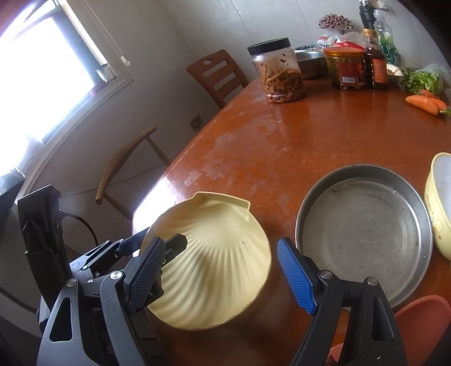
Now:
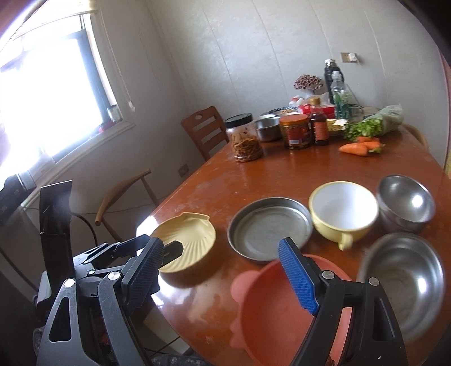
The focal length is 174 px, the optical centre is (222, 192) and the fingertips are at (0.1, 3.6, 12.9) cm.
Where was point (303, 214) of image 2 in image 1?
[410, 201]
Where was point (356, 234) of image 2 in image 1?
out of view
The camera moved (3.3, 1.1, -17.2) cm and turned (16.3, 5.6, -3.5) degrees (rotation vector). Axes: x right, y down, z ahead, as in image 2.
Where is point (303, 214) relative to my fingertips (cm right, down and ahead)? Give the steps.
In image 1: (410, 201)
Lens distortion: too large to triangulate
Depth by eye ≈ 27.2 cm
Right of the camera ≈ 13.8 cm
Down from the camera ≈ 3.7 cm
Offset = (right, down, depth) - fingertips = (13.8, 3.7, 27.2) - (0.1, 3.6, 12.9) = (13.7, 0.1, 14.3) cm
If I closed now, would that point be between the fingertips? no
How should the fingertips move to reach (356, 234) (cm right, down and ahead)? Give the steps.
In image 1: out of view, so can't triangulate
Depth by eye ≈ 17.2 cm
Right of the camera ≈ 17.5 cm
Down from the camera ≈ 5.5 cm
Offset = (right, down, depth) - fingertips = (17.5, 5.5, 17.2) - (0.1, 3.6, 12.9) = (17.4, 1.9, 4.3) cm
If I closed now, would that point be between the fingertips? no
